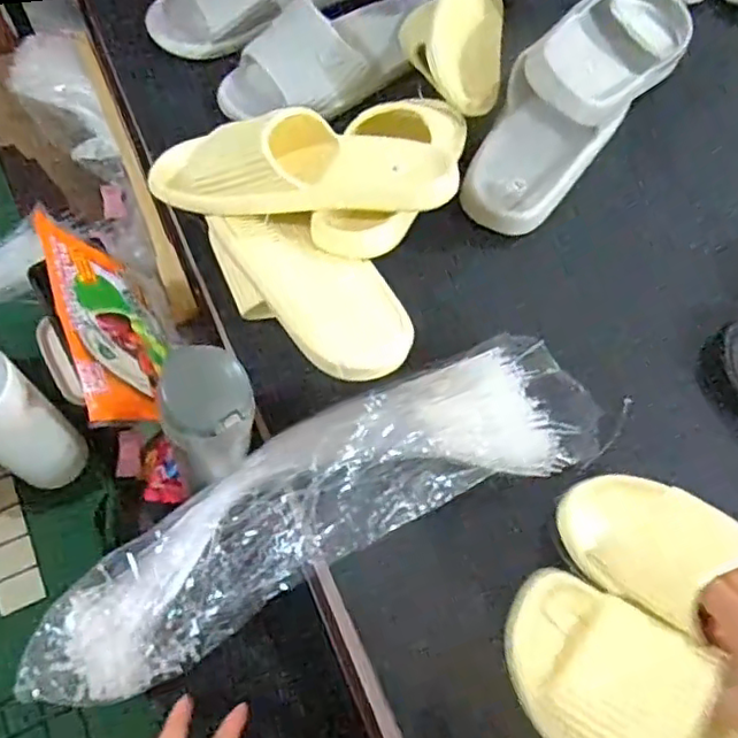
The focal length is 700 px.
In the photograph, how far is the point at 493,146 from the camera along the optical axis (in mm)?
698

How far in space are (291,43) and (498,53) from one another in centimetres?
22.2

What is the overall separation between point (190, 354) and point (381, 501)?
0.590 ft

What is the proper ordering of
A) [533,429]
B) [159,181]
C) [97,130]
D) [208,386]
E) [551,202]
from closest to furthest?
[208,386]
[533,429]
[159,181]
[551,202]
[97,130]

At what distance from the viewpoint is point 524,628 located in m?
0.47

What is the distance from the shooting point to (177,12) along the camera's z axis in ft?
2.43

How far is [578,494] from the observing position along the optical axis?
0.54m

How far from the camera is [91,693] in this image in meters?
0.50

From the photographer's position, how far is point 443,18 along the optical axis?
0.65 metres

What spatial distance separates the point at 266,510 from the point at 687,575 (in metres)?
0.32

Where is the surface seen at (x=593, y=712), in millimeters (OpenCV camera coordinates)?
(139, 212, 434)

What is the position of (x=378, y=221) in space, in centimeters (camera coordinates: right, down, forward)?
(0.8, -12.3, 58.1)

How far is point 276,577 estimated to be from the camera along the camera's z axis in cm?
54.0

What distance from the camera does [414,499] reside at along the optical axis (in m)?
0.53

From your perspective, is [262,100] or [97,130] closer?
[262,100]

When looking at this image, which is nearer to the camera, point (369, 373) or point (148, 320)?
point (369, 373)

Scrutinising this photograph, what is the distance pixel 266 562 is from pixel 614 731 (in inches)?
10.41

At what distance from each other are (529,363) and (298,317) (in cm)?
18.8

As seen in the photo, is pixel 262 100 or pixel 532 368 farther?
pixel 262 100

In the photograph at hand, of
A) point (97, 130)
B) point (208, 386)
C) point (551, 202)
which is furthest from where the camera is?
point (97, 130)

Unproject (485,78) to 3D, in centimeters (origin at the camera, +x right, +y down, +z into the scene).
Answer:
(11.7, -29.1, 69.5)

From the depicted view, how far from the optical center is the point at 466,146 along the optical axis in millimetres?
695

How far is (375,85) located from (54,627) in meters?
0.59
